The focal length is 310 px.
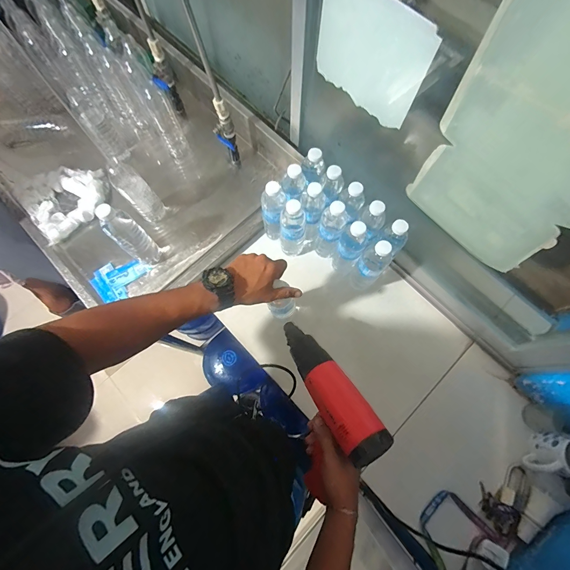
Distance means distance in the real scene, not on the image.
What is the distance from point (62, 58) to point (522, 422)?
4.619 feet

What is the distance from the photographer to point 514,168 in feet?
1.43

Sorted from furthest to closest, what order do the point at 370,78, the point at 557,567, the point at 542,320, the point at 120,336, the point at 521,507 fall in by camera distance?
the point at 542,320 → the point at 521,507 → the point at 557,567 → the point at 370,78 → the point at 120,336

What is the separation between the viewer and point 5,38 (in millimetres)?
750

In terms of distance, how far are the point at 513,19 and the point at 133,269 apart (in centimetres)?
81.2

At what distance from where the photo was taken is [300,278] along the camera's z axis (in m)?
0.82

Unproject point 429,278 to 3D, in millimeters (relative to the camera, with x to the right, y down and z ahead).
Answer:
(363, -16, 774)

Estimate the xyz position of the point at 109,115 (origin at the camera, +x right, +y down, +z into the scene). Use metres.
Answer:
(-0.530, -0.510, 0.928)

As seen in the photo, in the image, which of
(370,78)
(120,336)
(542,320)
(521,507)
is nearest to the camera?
(120,336)

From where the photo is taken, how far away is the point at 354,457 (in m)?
0.44

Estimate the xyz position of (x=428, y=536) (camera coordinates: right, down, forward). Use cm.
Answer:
(29.2, 51.0, 62.4)

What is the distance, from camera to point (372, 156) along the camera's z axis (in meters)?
0.69

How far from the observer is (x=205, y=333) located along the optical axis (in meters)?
1.42

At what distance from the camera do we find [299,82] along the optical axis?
2.078ft

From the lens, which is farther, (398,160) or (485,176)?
(398,160)

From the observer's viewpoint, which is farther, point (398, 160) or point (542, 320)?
point (542, 320)

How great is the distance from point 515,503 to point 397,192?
2.358ft

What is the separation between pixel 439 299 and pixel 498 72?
51.9 cm

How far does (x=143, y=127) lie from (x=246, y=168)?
346 mm

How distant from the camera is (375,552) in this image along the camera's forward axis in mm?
1408

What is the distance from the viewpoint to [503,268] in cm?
56.6

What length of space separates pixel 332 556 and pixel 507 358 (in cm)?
58.0

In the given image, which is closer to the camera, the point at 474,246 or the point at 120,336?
the point at 120,336
